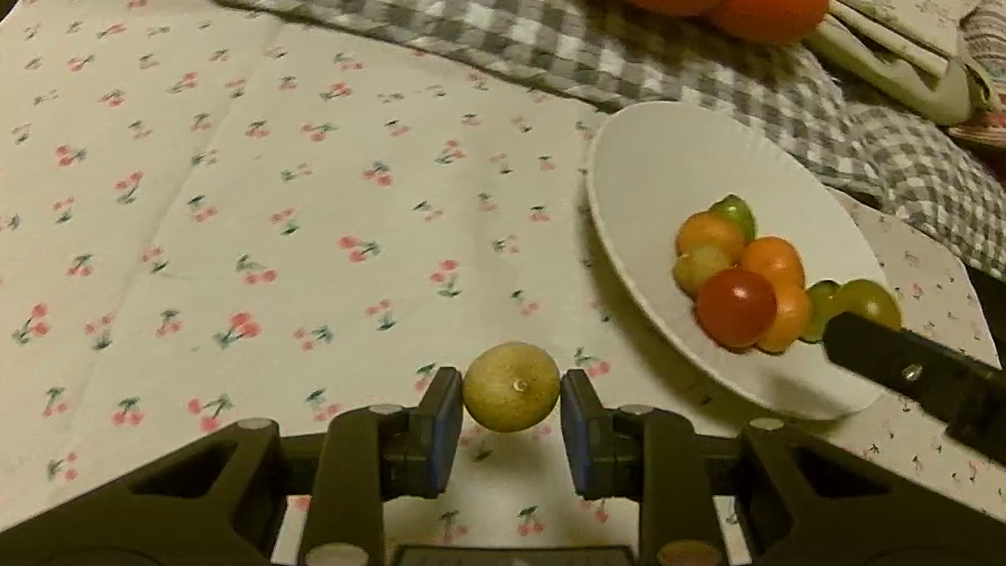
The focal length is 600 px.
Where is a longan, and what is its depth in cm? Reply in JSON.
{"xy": [510, 398], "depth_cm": 15.1}
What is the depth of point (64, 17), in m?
0.28
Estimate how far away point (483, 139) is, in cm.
32.9
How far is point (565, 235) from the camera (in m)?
0.31
